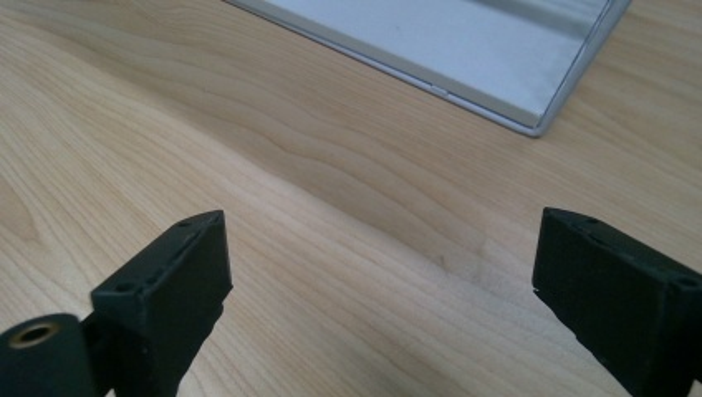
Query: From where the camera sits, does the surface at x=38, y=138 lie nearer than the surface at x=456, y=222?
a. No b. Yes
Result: a.
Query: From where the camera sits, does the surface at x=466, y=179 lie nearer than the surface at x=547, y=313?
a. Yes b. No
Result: b.
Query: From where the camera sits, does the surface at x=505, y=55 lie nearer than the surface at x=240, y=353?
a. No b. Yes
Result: a.
